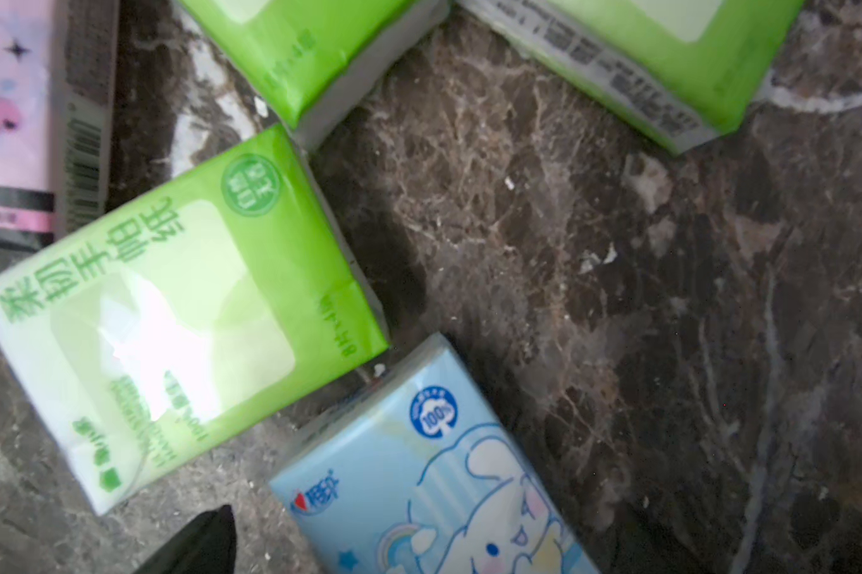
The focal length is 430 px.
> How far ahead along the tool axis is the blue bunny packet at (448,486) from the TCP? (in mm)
5 millimetres
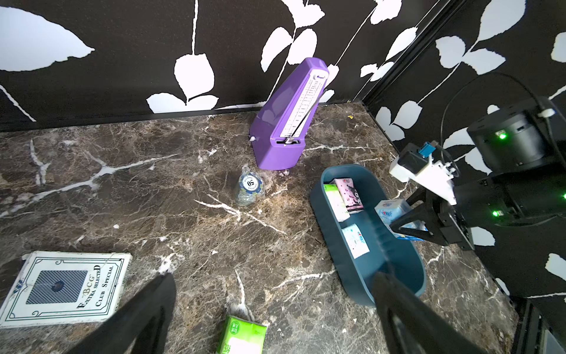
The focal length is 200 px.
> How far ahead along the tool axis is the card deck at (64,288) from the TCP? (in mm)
74 millimetres
